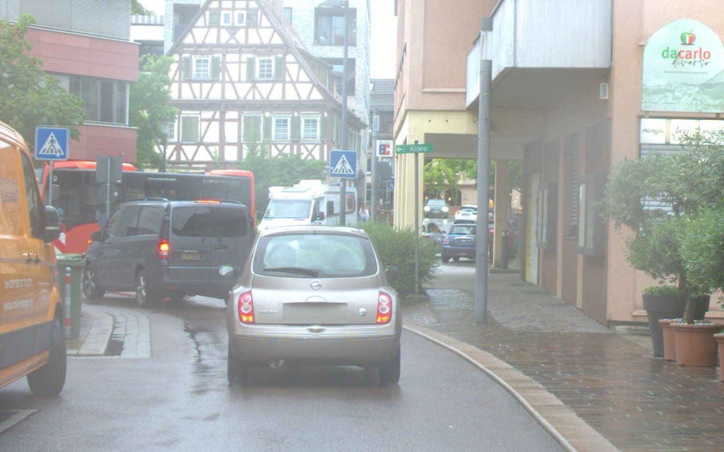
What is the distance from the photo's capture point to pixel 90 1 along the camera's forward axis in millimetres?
56951

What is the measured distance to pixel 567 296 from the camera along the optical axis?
30320 millimetres

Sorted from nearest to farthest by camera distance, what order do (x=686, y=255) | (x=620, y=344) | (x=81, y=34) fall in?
(x=686, y=255), (x=620, y=344), (x=81, y=34)

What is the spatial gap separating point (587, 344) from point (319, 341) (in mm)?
7131

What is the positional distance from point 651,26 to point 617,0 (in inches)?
27.1

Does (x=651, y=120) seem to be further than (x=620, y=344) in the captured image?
Yes

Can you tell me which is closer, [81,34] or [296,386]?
[296,386]

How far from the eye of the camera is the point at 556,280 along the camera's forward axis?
3250 cm

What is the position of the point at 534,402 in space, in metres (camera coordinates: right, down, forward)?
(1.45, 1.47, 13.98)

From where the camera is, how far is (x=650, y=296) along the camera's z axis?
76.8 ft

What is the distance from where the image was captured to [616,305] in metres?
24.2

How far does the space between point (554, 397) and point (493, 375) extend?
2.70 m

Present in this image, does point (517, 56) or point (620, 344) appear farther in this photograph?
point (517, 56)

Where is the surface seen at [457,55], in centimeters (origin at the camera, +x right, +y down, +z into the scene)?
(188, -331, 3270)

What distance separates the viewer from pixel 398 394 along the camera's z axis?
15.2 metres

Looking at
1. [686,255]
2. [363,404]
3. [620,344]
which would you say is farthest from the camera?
[620,344]

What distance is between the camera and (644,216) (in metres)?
19.3

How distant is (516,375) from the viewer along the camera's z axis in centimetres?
1665

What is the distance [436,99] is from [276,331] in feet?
59.1

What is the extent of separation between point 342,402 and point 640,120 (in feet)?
33.5

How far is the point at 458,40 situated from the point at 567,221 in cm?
464

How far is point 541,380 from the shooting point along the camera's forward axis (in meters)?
15.8

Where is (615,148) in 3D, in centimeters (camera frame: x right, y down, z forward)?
(378, -114, 2485)
